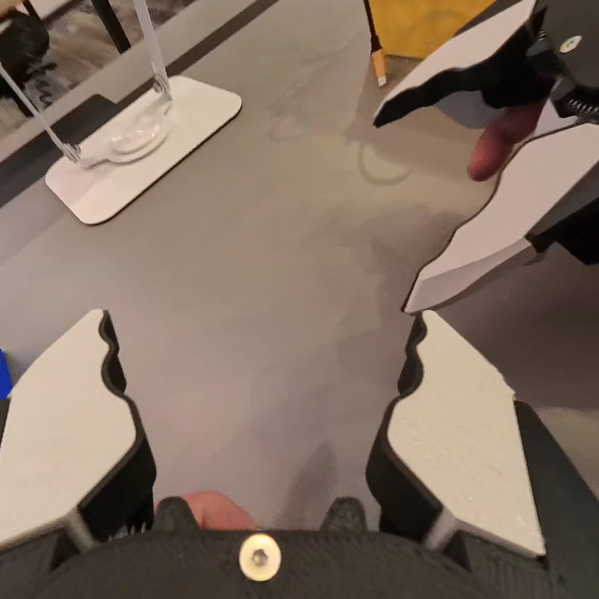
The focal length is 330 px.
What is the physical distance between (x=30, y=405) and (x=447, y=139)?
328mm

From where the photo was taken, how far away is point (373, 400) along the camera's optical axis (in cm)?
19.4

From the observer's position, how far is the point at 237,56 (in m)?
0.46

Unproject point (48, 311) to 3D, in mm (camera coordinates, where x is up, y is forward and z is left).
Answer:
(-12, 278, 231)

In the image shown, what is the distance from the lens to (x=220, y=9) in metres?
0.56

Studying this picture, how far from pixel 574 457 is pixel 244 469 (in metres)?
0.16

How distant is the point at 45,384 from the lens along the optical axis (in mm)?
76

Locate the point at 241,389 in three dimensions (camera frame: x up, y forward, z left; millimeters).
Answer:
(-60, 209, 39)

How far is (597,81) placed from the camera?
13.7 cm

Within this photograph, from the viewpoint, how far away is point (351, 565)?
0.05 m

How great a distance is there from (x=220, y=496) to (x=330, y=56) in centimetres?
45.4

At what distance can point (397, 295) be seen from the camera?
0.23 metres

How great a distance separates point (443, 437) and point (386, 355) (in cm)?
13.5

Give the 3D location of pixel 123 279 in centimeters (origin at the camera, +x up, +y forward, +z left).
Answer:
(1.7, 28.2, 15.8)

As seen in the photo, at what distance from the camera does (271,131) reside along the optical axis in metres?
0.35

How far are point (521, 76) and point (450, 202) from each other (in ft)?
0.26

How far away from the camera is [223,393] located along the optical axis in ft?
0.69

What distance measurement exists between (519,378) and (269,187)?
23.7 cm
